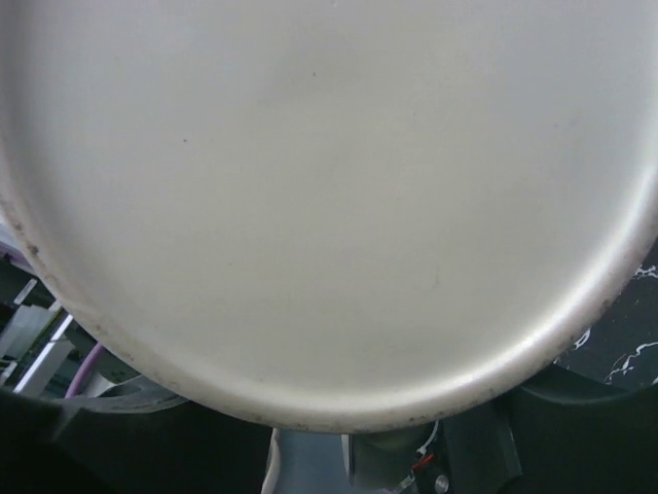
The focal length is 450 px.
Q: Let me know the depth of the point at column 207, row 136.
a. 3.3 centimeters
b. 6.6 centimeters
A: b
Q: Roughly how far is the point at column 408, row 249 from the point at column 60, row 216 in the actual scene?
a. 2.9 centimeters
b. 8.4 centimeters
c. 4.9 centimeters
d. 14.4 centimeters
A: c
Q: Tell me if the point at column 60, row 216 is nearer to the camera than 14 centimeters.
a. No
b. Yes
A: b
